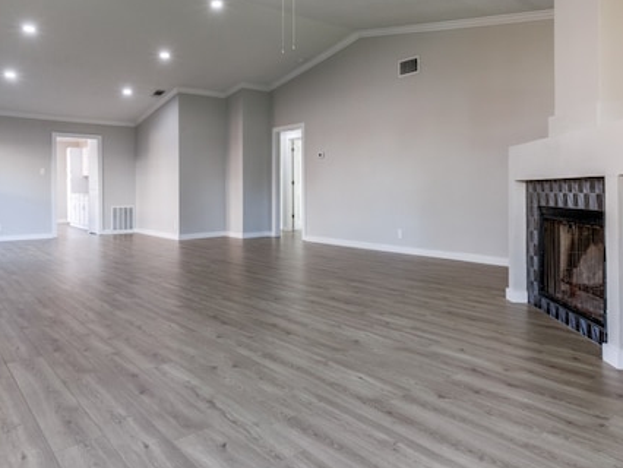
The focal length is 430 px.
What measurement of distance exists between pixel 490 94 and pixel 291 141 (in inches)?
207

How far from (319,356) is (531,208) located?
2.28 metres

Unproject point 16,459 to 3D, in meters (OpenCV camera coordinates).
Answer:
(-1.05, 0.80, 1.60)

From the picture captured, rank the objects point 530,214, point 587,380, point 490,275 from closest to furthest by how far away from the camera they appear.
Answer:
point 587,380
point 530,214
point 490,275

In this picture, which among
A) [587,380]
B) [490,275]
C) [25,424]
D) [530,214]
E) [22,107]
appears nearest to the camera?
[25,424]

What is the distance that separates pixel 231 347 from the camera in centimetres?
274

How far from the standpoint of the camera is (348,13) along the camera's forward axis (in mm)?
5338

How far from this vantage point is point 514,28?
16.6ft

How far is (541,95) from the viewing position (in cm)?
498

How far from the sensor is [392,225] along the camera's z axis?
6.47 meters

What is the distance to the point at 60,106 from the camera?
26.2 feet

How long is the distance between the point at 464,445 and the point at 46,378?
2.02 meters

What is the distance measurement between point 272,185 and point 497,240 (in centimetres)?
463

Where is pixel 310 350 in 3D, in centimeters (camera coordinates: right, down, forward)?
(-1, 69, 269)

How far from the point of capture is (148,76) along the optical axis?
713 centimetres

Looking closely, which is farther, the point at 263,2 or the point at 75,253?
the point at 75,253

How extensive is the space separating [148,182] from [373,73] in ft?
17.8

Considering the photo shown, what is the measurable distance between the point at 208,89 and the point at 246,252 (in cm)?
356

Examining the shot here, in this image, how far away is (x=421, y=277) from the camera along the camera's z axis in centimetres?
478

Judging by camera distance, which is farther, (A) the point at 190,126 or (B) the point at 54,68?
(A) the point at 190,126

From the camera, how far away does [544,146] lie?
3.22 meters

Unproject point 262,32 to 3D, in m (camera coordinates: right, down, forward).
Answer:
(-0.73, -2.99, 6.10)
